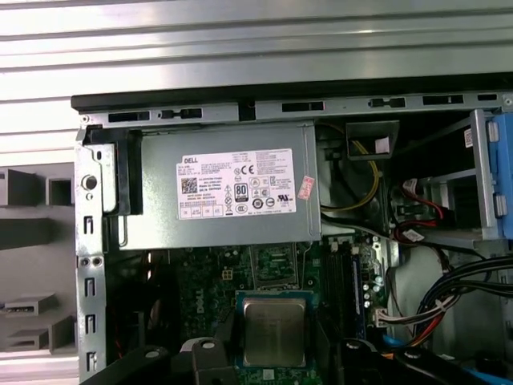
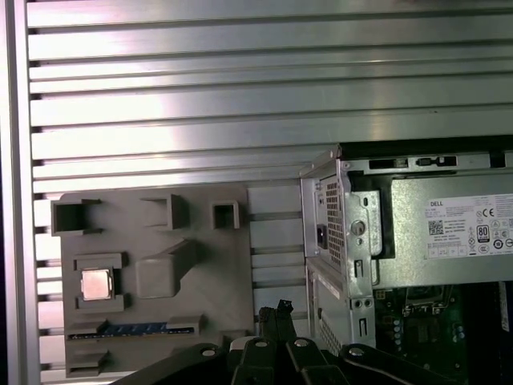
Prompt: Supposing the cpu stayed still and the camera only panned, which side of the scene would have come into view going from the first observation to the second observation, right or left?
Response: right

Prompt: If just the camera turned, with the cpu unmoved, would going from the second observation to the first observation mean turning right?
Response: no

